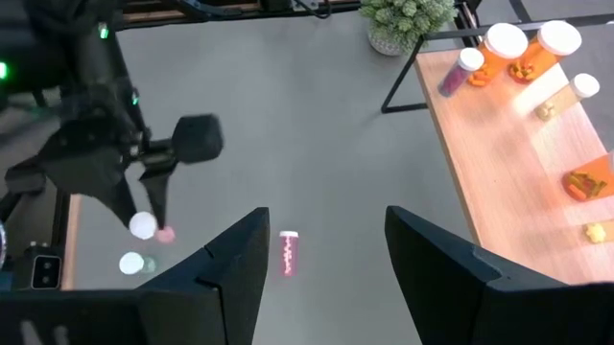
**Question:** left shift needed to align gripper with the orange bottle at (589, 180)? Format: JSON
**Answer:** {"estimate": false}

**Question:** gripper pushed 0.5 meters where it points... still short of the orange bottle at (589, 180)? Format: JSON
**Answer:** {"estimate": false}

